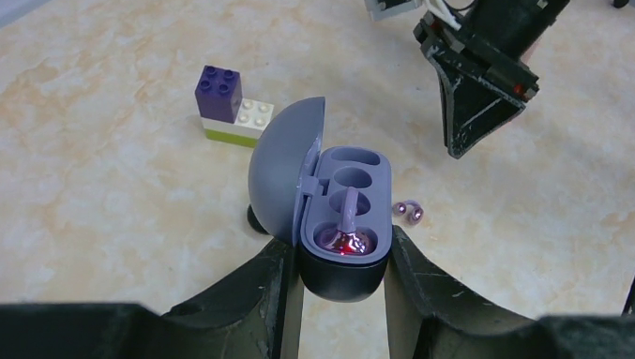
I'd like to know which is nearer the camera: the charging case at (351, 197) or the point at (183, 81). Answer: charging case at (351, 197)
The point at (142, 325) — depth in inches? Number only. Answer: 1.6
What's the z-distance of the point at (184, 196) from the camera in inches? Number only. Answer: 15.6
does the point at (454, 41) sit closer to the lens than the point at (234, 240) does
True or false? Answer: True
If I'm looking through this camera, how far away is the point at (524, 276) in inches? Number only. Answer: 15.3
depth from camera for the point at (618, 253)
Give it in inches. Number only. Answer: 16.0
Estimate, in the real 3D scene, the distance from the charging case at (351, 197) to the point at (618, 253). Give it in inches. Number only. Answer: 16.8
